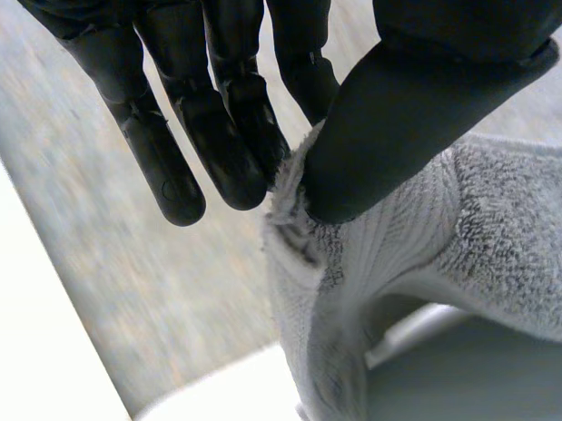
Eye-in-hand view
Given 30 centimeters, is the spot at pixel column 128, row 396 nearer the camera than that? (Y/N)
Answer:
N
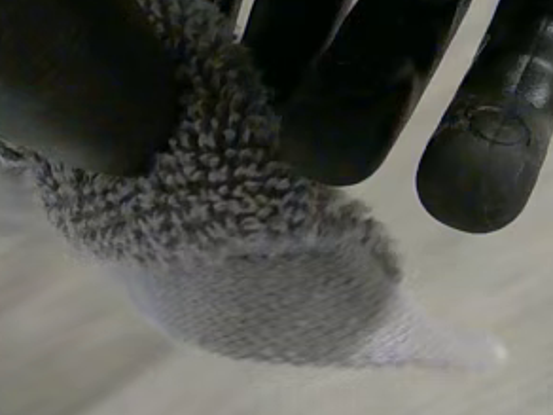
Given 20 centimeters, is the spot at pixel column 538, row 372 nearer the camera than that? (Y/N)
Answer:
N
